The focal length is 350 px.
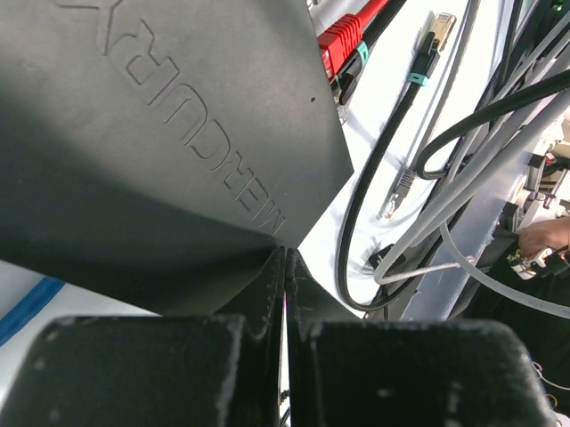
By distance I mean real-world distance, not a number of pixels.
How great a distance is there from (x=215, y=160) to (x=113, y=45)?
40mm

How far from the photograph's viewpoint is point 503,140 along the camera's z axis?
0.151m

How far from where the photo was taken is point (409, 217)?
0.341 metres

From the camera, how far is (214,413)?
0.030m

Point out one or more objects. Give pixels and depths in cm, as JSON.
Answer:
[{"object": "red plug", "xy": [342, 43], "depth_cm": 13.3}]

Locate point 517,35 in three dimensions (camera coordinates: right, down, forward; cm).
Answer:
(23.8, -18.8, 35.7)

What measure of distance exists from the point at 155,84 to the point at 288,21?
0.146ft

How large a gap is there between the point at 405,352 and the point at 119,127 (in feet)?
0.244

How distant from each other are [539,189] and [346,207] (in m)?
0.864

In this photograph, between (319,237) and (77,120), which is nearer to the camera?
(77,120)

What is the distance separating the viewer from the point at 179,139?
0.091 meters

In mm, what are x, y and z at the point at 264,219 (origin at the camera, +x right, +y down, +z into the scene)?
(-9, 1, 134)

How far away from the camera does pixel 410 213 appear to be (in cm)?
33.6

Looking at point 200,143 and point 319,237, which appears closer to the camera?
point 200,143

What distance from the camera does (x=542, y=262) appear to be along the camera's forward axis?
770 millimetres

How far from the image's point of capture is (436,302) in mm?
615

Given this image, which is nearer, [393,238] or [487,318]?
[393,238]

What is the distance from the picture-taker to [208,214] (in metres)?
0.111
